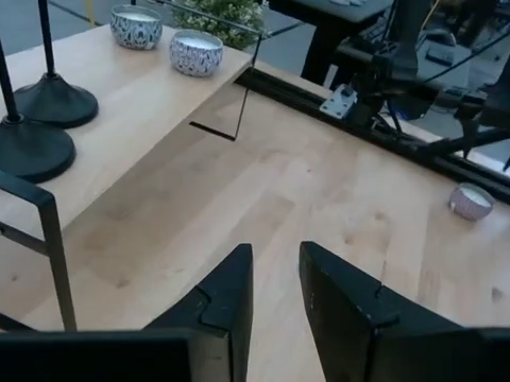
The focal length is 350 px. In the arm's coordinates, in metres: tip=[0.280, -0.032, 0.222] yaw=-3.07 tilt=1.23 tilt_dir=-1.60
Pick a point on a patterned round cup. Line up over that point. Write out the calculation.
Patterned round cup: at (136, 20)
Going straight down, the gripper lands: below the image
Error right in the image ≈ -0.123 m
Error up in the image ≈ 0.364 m
Image right, in the arm's axes = (cos(yaw), sin(yaw)) = (cos(-3.07), sin(-3.07)) = (-0.997, -0.072)
Image up, in the arm's axes = (-sin(yaw), cos(yaw)) = (0.072, -0.997)
Move = error right × image right + error up × image up = -0.123 × (-0.997, -0.072) + 0.364 × (0.072, -0.997) = (0.149, -0.354) m
New position = tip + move = (0.280, -0.032) + (0.149, -0.354) = (0.429, -0.386) m
Distance to move = √(0.149² + (-0.354)²) = 0.384 m
Lined up already (within 0.02 m)? 0.384 ≥ 0.02, so no
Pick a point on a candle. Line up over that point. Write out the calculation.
Candle: at (190, 41)
Going straight down, the gripper lands: below the image
Error right in the image ≈ -0.057 m
Error up in the image ≈ 0.341 m
Image right, in the arm's axes = (cos(yaw), sin(yaw)) = (cos(-3.07), sin(-3.07)) = (-0.997, -0.072)
Image up, in the arm's axes = (-sin(yaw), cos(yaw)) = (0.072, -0.997)
Move = error right × image right + error up × image up = -0.057 × (-0.997, -0.072) + 0.341 × (0.072, -0.997) = (0.081, -0.336) m
New position = tip + move = (0.280, -0.032) + (0.081, -0.336) = (0.361, -0.368) m
Distance to move = √(0.081² + (-0.336)²) = 0.346 m
Lined up already (within 0.02 m)? 0.346 ≥ 0.02, so no
